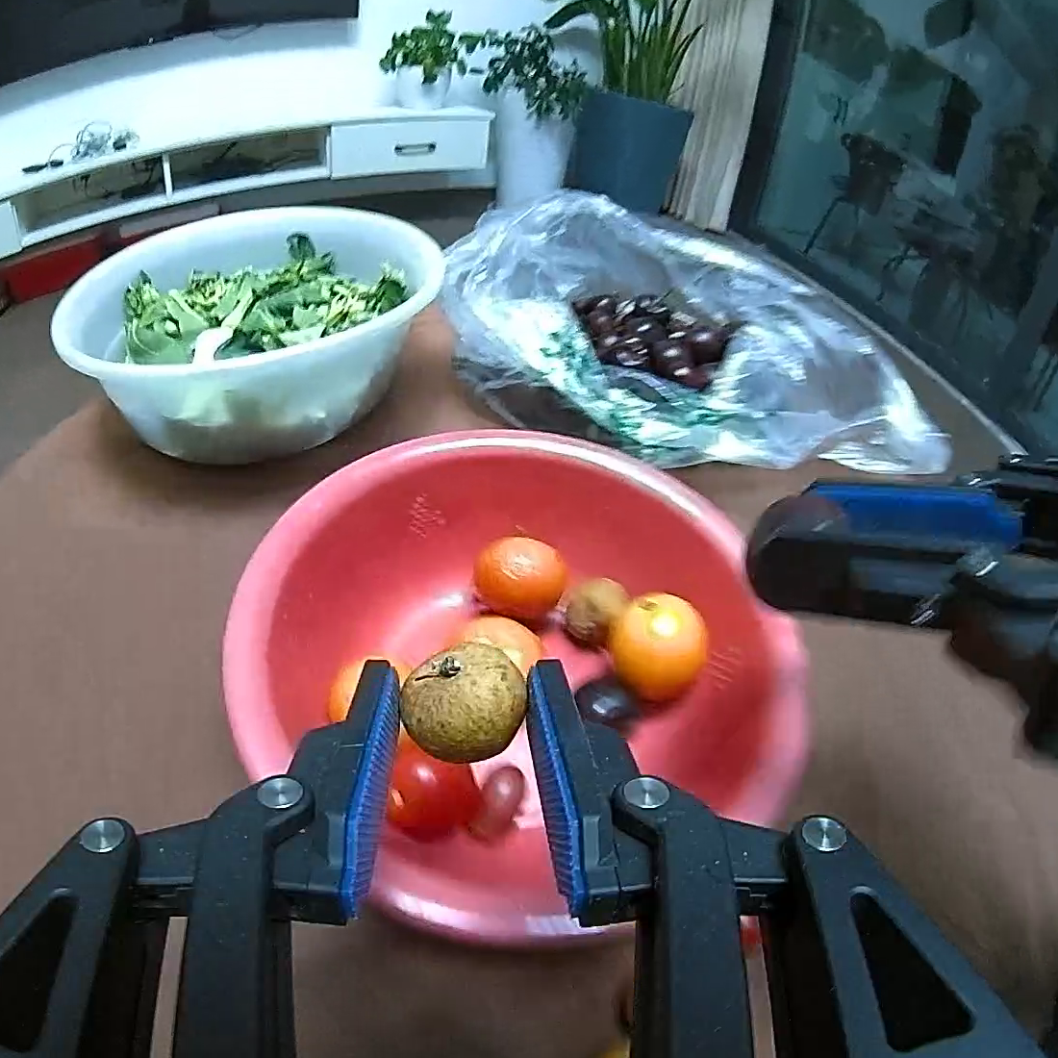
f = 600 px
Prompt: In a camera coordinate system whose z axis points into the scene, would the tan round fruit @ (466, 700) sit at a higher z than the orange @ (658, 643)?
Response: no

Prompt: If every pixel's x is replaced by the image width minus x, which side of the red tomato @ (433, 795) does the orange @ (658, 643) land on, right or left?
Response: left

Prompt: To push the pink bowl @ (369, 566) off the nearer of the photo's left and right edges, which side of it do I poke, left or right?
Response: right

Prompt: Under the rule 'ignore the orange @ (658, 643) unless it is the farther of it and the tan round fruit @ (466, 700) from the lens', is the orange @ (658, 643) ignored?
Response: no

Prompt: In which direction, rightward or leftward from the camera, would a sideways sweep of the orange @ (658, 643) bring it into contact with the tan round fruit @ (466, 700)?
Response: leftward

